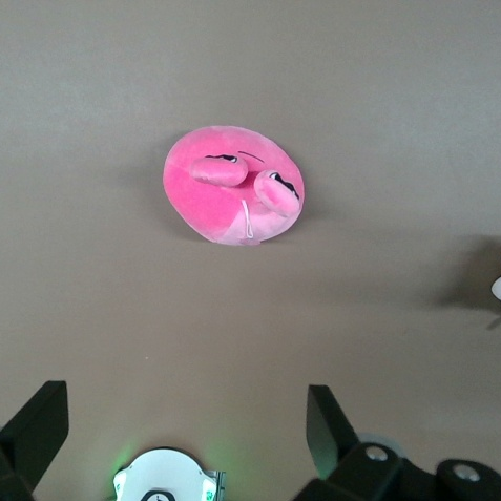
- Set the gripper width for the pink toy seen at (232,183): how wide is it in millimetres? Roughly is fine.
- 175 mm
